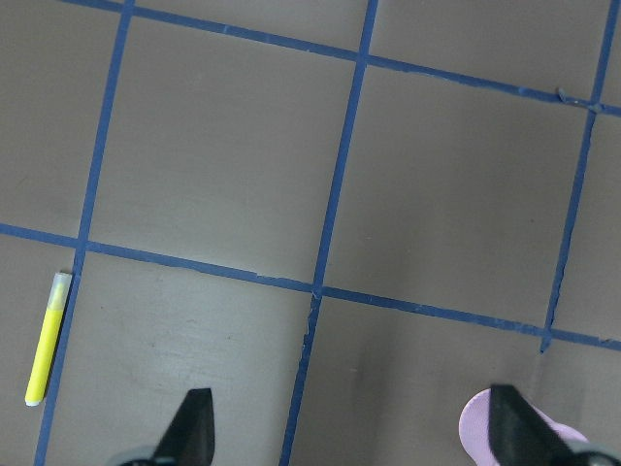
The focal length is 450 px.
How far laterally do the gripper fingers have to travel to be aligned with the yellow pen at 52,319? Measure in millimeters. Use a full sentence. Lining my fingers up with the yellow pen at 52,319 takes a sideways move of 270 mm to the left.
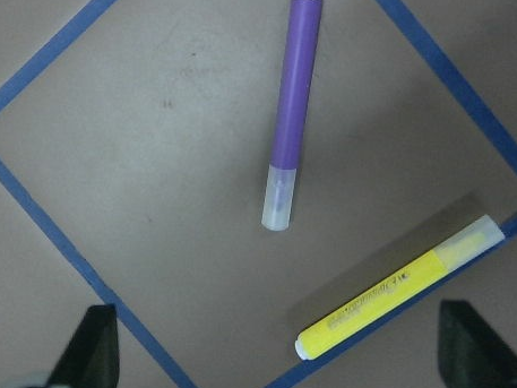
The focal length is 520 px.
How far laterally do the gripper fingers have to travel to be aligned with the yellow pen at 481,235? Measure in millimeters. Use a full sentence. Lining my fingers up with the yellow pen at 481,235 takes a sideways move of 120 mm to the right.
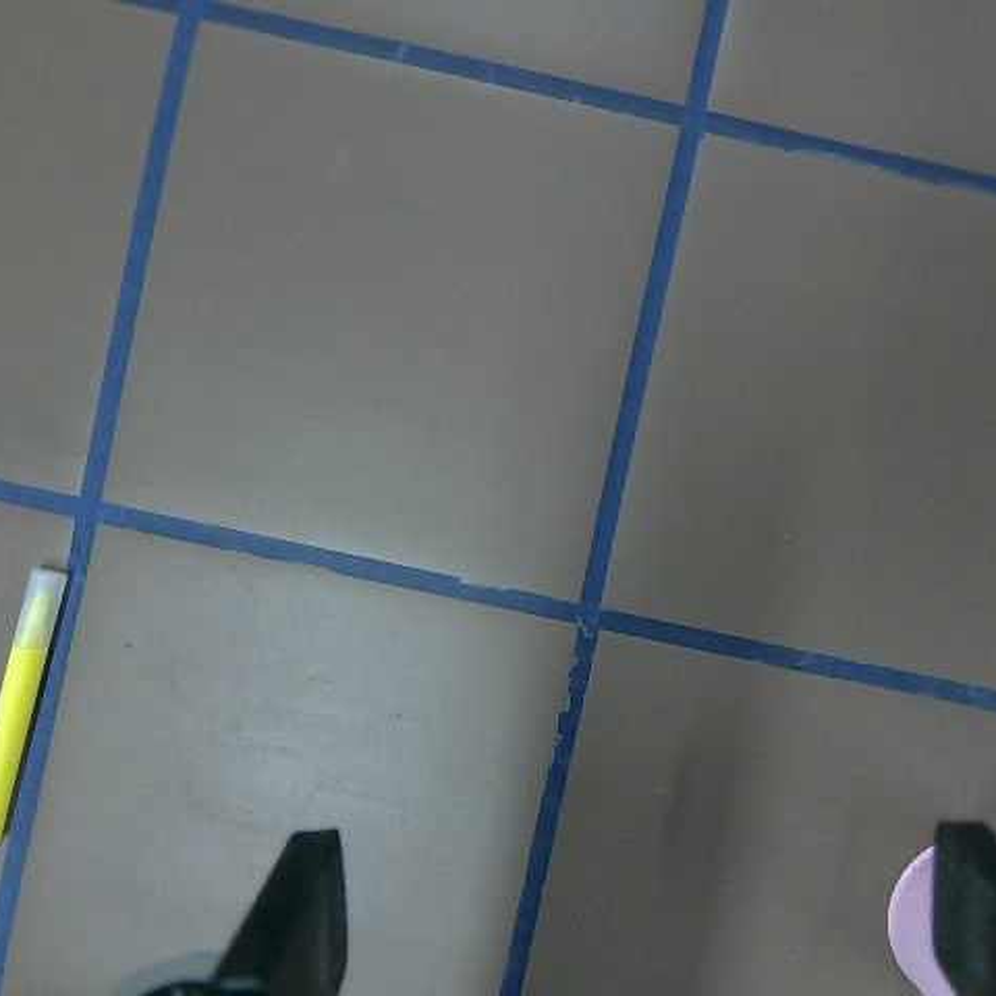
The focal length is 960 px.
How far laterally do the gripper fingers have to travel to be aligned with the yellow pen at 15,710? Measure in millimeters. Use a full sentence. Lining my fingers up with the yellow pen at 15,710 takes a sideways move of 264 mm to the left.
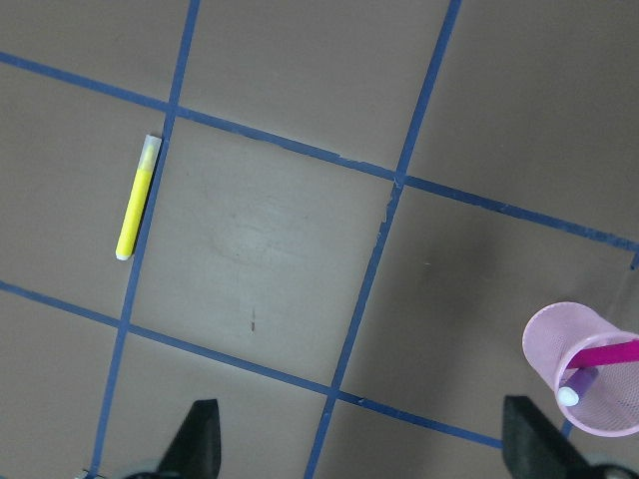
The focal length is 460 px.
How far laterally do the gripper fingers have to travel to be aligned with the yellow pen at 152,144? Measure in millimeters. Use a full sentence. Lining my fingers up with the yellow pen at 152,144 takes a sideways move of 187 mm to the left.
